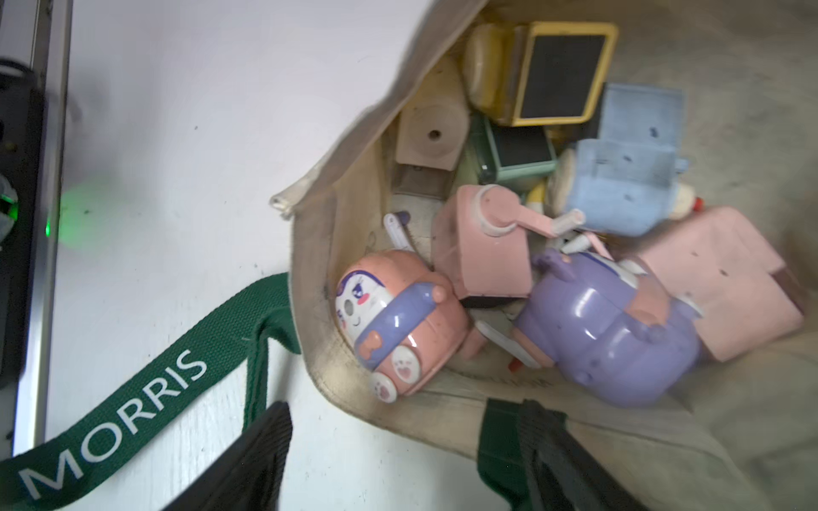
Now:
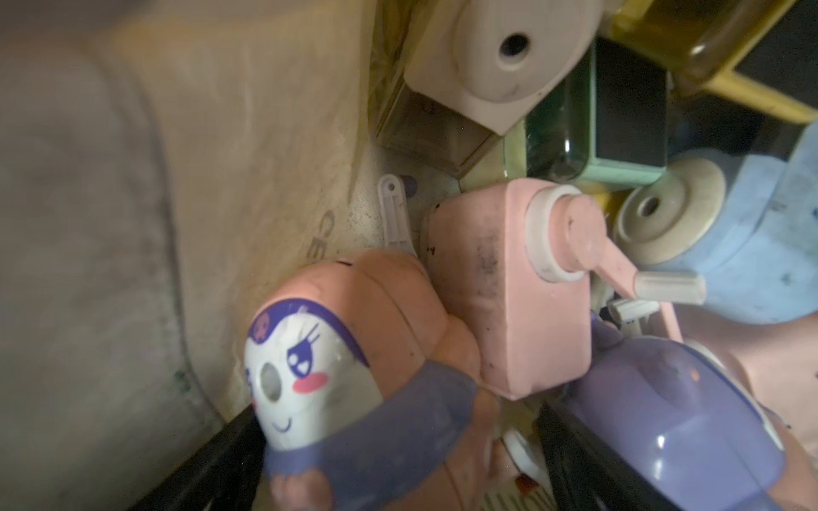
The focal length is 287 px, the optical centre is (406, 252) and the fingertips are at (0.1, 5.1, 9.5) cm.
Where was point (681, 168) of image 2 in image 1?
[561, 157]
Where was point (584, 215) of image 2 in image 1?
[498, 195]
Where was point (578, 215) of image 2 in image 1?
[493, 196]
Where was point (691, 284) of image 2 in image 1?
[570, 215]
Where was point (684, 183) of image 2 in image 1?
[561, 164]
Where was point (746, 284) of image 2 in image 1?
[609, 207]
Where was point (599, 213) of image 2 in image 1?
[511, 193]
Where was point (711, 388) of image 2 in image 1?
[586, 266]
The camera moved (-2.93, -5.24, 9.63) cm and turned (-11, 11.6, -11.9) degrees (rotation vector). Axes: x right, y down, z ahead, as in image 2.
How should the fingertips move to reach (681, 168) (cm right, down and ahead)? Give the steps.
Same point in image 1: (561, 157)
Lens distortion: small
With the camera's turn undone = (561, 157) rotated by (11, -11.6, 11.9) degrees = (522, 132)
Parallax in x = 522 - 681 = -159 px
Pixels from centre = 522 - 406 = 116 px
Depth = (focal length * move right - pixels from centre * move ahead) / parallax = (287 * (-2.93) - 116 * 9.63) / (-159) = (-840.91 - 1117.08) / (-159) = -1957.99 / (-159) = 12.3 cm
Right of the camera ≈ 11.8 cm
Down from the camera ≈ -3.4 cm
From the fingertips = (right, down, depth) - fingertips = (11.8, -3.4, 12.3) - (0.1, 5.1, 9.5) = (11.7, -8.5, 2.8) cm
Is that point where the fingertips would close? no
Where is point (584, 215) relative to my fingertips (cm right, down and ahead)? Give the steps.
Same point in image 1: (498, 195)
Lens distortion: small
With the camera's turn undone = (498, 195) rotated by (11, -11.6, 11.9) degrees = (456, 154)
Parallax in x = 456 - 584 = -128 px
Pixels from centre = 456 - 406 = 50 px
Depth = (focal length * move right - pixels from centre * move ahead) / parallax = (287 * (-2.93) - 50 * 9.63) / (-128) = (-840.91 - 481.5) / (-128) = -1322.41 / (-128) = 10.3 cm
Right of the camera = (x - centre x) * depth / focal length = (584 - 406) * 10.3 / 287 = 6.4 cm
Down from the camera = (y - centre y) * depth / focal length = (215 - 252) * 10.3 / 287 = -1.3 cm
From the fingertips = (right, down, depth) - fingertips = (6.4, -1.3, 10.3) - (0.1, 5.1, 9.5) = (6.3, -6.4, 0.8) cm
Is that point where the fingertips would close? no
